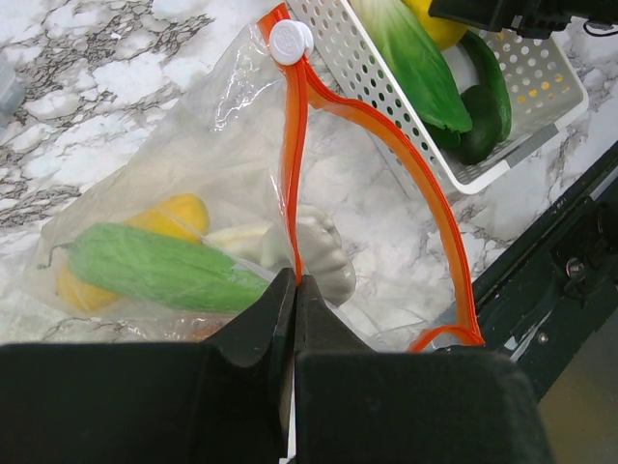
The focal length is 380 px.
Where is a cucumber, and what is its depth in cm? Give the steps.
Pixel: (479, 52)
Edges: (472, 31), (509, 133)
Apparent size = √((509 − 472)² + (133 − 31)²) = 109 px
Real size ≈ 12.9 cm
Distance from the camera = focal length × real size / apparent size = 380 × 12.9 / 109 = 45.0 cm
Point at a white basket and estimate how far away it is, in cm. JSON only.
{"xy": [547, 94], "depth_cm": 40.4}
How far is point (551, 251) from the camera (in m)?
0.454
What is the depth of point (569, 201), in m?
0.478
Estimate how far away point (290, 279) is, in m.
0.131
